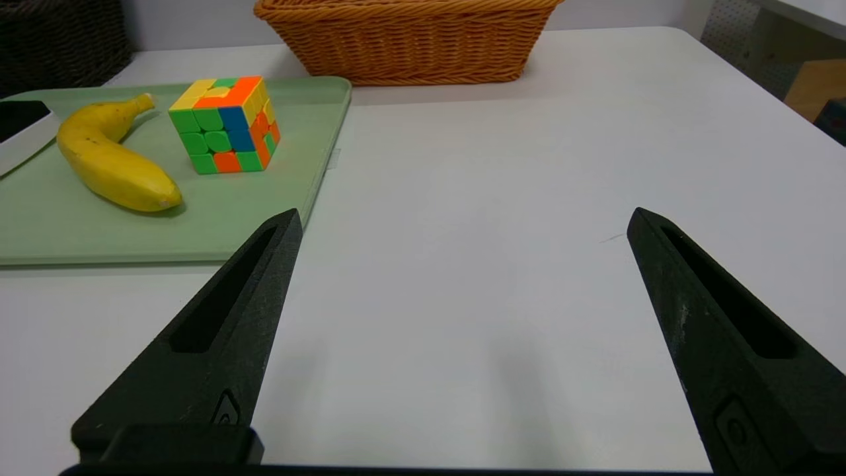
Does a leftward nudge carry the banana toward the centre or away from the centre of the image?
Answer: Away from the centre.
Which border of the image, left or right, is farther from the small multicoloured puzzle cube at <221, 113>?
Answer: Right.
